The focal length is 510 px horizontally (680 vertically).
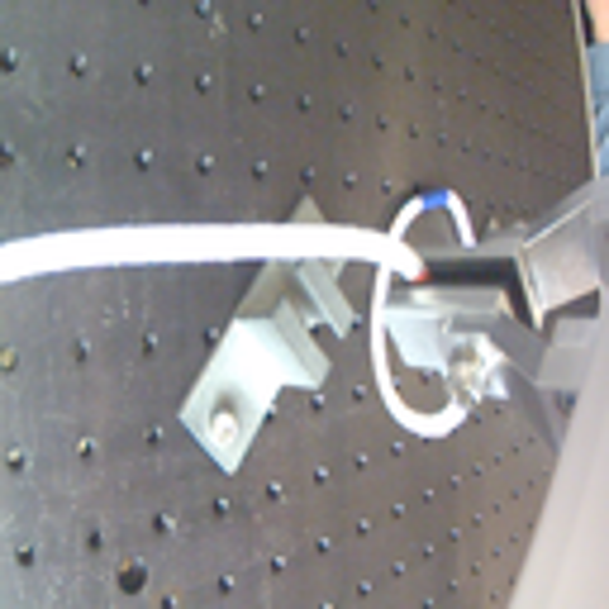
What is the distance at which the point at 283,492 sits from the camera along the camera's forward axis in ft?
0.675

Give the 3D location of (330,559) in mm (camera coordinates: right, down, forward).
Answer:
(13, 86, 220)

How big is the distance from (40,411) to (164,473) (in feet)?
0.156

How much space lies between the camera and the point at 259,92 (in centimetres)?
20.4

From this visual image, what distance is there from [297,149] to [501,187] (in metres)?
0.170

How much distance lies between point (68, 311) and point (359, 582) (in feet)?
0.533

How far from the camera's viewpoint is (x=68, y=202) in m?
0.156

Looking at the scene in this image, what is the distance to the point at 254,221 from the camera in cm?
20.0

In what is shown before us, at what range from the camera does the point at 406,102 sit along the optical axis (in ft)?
0.850

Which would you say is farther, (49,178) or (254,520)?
(254,520)

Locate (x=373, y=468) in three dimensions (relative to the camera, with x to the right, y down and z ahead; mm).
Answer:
(35, 58, 237)

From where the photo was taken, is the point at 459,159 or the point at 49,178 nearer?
the point at 49,178

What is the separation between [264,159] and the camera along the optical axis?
20.4cm

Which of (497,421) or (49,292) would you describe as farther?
(497,421)

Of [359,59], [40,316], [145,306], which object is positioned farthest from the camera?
[359,59]

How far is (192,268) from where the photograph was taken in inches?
7.23

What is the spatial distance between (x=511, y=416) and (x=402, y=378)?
11.6 centimetres

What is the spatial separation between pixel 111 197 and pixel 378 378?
13.8 cm

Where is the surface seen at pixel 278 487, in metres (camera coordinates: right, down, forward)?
(-0.010, 0.056, 0.205)

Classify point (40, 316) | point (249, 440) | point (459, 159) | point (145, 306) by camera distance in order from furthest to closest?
1. point (459, 159)
2. point (249, 440)
3. point (145, 306)
4. point (40, 316)

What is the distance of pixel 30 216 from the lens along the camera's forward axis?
0.486ft

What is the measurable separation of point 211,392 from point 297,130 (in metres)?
0.092

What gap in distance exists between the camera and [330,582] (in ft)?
0.724
